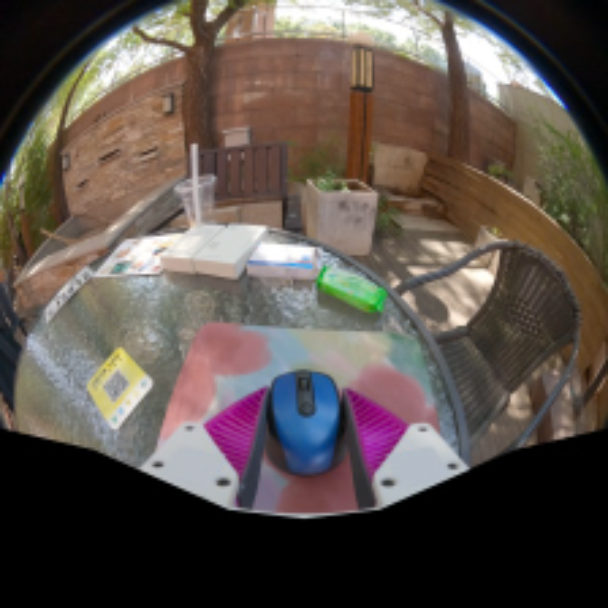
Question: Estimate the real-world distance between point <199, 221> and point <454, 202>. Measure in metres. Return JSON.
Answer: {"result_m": 3.02}

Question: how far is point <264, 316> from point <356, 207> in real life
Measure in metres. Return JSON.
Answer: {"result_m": 1.44}

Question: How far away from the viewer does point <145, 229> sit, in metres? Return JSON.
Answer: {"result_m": 1.61}

